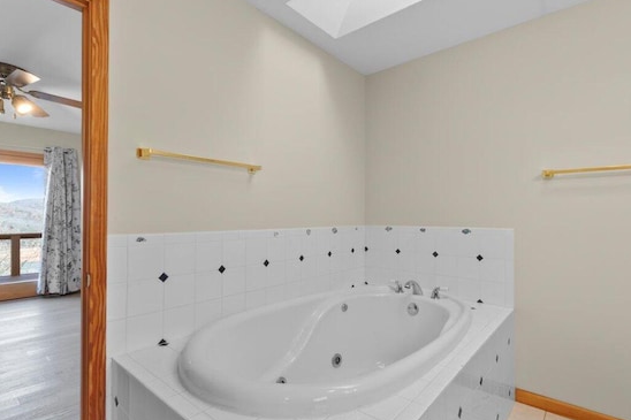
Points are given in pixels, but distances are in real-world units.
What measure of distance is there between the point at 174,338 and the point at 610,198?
7.64ft

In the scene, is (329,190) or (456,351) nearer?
(456,351)

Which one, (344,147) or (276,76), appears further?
(344,147)

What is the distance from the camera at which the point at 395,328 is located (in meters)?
2.05

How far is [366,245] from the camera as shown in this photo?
8.79ft

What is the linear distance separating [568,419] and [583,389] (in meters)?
0.19

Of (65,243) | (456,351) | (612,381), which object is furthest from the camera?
(65,243)

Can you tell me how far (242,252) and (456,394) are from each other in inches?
47.6

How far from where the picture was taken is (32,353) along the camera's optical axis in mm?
2748

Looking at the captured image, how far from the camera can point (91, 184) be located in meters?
1.28

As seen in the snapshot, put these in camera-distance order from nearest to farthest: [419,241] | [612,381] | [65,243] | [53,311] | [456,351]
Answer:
1. [456,351]
2. [612,381]
3. [419,241]
4. [53,311]
5. [65,243]

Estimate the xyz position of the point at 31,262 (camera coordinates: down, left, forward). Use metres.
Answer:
(0.79, 4.19, 4.87)

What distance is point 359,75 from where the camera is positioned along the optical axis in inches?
106

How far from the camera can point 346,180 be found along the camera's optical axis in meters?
2.54

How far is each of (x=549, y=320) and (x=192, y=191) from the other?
2.14 metres

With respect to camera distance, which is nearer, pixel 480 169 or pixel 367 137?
pixel 480 169

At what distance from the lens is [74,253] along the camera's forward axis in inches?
195

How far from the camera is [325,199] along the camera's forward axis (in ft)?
7.69

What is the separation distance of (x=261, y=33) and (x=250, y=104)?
0.44 metres

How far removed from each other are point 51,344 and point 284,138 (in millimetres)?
2896

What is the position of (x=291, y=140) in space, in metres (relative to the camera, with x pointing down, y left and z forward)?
(-0.45, 0.15, 2.11)

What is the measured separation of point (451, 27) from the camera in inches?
78.5

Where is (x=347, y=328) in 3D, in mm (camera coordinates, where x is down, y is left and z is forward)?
(774, -210, 2034)
